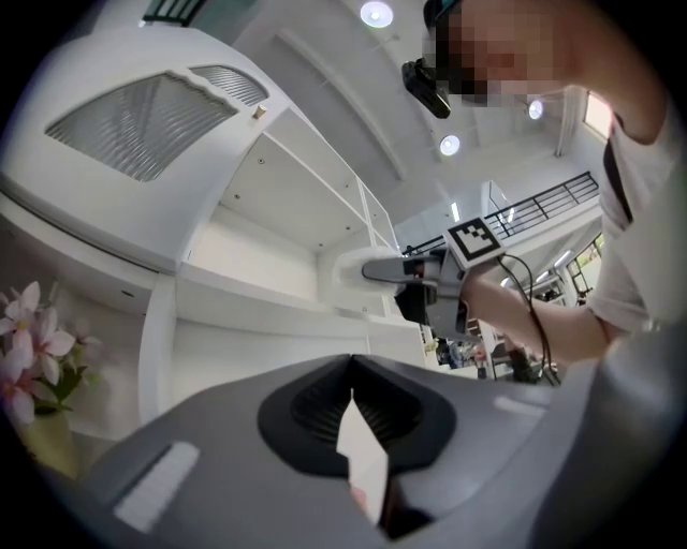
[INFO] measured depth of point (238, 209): 15.6 in
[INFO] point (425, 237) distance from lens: 244.1 in
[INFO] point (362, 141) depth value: 143.5 in
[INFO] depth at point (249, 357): 12.3 in
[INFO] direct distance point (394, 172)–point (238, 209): 209.9 in
